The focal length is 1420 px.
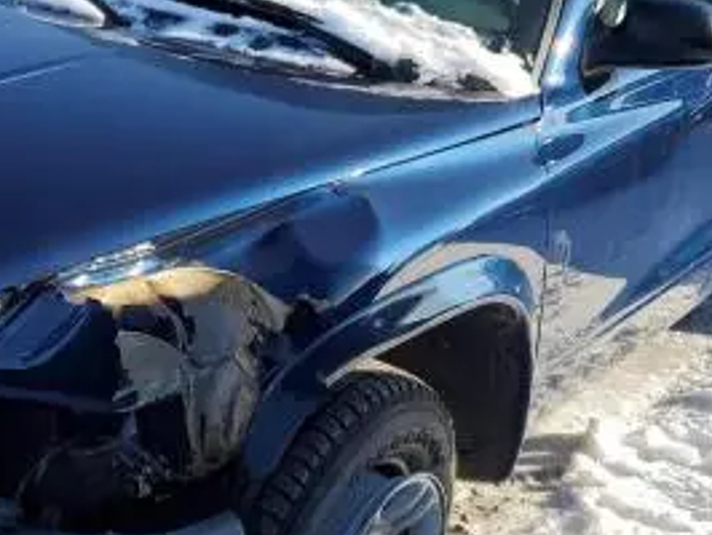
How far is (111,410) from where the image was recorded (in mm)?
2055

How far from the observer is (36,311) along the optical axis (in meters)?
2.09

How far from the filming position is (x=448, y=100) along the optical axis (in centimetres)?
294

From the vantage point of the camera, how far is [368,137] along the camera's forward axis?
8.83ft

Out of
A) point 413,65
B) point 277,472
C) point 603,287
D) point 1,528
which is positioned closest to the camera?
point 1,528

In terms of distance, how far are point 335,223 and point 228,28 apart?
0.75m

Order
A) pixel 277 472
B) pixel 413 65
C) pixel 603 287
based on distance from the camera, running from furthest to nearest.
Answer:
pixel 603 287
pixel 413 65
pixel 277 472

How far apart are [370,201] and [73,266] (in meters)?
0.64

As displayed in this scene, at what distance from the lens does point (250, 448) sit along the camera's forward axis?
2.34 m

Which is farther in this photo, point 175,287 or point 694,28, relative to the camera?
point 694,28

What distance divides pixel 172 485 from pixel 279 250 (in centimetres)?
44

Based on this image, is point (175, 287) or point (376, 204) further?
point (376, 204)

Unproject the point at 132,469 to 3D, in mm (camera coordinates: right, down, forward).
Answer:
(-340, 308, 2144)

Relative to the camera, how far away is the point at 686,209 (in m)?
3.95

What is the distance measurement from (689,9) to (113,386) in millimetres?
1736

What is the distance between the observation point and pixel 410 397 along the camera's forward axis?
8.92 ft

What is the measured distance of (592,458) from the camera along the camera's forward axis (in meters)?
4.29

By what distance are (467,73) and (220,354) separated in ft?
3.51

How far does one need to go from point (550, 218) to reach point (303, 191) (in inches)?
32.4

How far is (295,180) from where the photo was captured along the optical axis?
2495mm

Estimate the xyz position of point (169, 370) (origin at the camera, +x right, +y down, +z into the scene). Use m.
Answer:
(-0.28, 0.16, 2.13)

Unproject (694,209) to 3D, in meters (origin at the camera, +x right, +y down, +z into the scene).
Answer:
(0.92, -0.16, 4.02)

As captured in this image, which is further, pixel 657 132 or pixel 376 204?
pixel 657 132
